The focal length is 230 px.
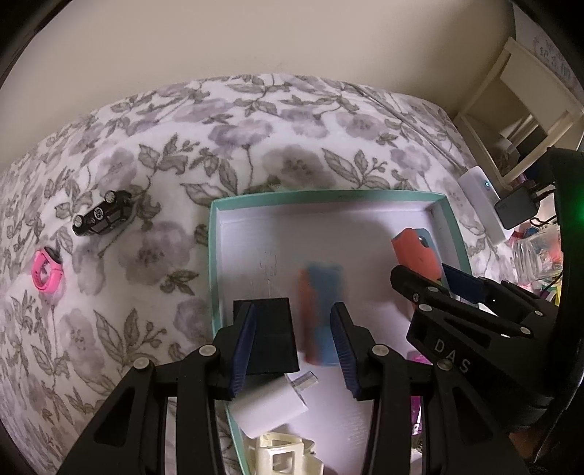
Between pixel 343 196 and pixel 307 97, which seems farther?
pixel 307 97

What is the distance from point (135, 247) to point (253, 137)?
16.7cm

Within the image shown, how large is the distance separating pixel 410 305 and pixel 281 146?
20.6cm

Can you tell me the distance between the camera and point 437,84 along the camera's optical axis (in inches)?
11.68

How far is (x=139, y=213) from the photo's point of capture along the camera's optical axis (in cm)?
18.1

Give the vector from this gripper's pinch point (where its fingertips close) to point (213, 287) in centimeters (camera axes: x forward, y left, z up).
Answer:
(1.5, 5.3, 1.0)

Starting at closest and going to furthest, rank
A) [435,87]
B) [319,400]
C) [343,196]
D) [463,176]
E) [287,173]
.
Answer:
[319,400] < [343,196] < [287,173] < [463,176] < [435,87]

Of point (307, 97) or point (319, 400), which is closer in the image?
point (319, 400)

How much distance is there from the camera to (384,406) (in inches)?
1.94

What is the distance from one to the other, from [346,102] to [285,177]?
0.179 meters

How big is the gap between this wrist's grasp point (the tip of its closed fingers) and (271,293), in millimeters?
43

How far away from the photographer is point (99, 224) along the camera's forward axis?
15.1 cm

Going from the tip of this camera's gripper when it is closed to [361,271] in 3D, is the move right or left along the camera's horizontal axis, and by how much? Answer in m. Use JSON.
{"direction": "right", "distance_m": 0.061}

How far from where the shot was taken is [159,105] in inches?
9.22

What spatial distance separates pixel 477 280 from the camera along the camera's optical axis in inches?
4.86

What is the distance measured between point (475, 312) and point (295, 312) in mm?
126

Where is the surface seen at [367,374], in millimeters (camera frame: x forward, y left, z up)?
(67, -27, -43)

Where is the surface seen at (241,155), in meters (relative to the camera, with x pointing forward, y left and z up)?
(0.213, 0.052, 0.099)

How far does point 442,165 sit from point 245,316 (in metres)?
0.326

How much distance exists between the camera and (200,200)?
0.630 ft

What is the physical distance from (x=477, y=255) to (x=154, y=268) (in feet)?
1.180

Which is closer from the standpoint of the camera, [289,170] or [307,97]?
[289,170]

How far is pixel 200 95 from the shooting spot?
0.800 feet

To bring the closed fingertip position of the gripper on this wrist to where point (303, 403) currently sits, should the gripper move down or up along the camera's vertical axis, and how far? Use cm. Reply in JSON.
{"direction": "down", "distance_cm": 5.5}

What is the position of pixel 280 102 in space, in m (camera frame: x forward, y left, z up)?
(0.251, 0.014, 0.198)

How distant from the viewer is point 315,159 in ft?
0.729

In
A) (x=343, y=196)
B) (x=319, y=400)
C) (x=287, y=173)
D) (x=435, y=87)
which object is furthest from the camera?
(x=435, y=87)
